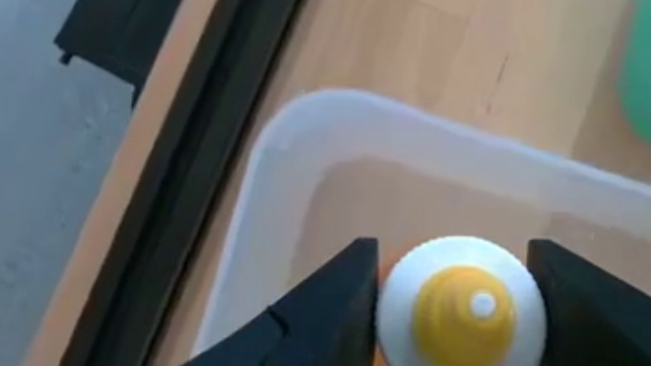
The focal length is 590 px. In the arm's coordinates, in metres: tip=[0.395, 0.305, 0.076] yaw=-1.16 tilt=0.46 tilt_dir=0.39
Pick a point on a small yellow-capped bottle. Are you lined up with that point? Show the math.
Small yellow-capped bottle: at (460, 325)
Spot straight below the gripper: (450, 264)
Error right in the image ≈ -0.001 m
Error up in the image ≈ -0.007 m
Image right, in the arm's axes = (cos(yaw), sin(yaw)) = (cos(-1.16), sin(-1.16)) = (0.399, -0.917)
Image up, in the arm's axes = (-sin(yaw), cos(yaw)) = (0.917, 0.399)
Move = error right × image right + error up × image up = -0.001 × (0.399, -0.917) + (-0.007) × (0.917, 0.399) = (-0.007, -0.002) m
New position = tip + move = (0.395, 0.305) + (-0.007, -0.002) = (0.388, 0.303) m
Distance to move = √((-0.007)² + (-0.002)²) = 0.007 m
Lined up (within 0.02 m)? 0.007 < 0.02, so yes
